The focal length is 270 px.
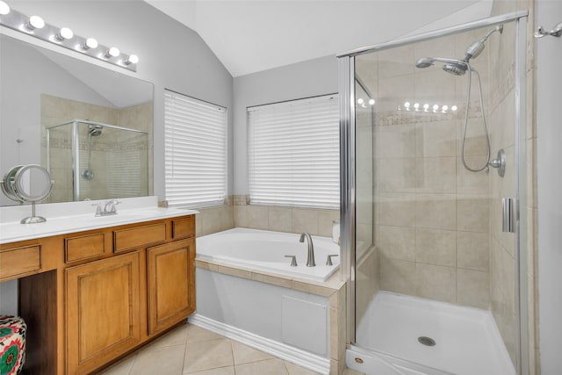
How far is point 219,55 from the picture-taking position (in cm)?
307

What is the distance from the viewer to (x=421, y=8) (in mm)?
2119

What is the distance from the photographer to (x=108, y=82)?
2.13 m

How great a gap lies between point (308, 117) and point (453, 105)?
146 cm

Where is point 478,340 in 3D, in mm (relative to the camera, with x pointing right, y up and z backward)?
(1175, -911, -1625)

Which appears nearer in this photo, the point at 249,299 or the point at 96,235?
the point at 96,235

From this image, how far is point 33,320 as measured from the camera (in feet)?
5.01

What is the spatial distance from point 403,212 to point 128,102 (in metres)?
2.29

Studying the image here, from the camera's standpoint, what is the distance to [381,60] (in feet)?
5.59

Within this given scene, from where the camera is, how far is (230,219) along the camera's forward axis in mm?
3273

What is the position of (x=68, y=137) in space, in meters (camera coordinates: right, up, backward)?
(-1.46, 0.34, -1.87)

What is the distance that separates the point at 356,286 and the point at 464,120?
1.22 metres

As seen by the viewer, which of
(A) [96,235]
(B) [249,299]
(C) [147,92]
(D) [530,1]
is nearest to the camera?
(D) [530,1]

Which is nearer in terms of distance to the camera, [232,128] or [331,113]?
[331,113]

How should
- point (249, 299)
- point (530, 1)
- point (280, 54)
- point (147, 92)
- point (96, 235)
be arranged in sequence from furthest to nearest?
point (280, 54) > point (147, 92) > point (249, 299) > point (96, 235) > point (530, 1)

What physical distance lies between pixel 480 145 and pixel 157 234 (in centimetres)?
213

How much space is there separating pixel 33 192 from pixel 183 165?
123cm

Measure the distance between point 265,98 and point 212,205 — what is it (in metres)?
1.36

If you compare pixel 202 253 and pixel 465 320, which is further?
pixel 202 253

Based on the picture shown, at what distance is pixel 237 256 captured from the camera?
281 centimetres

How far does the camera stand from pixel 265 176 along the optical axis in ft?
10.3

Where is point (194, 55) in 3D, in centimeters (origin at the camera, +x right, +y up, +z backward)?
(-89, 136, -281)

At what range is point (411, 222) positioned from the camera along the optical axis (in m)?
1.85
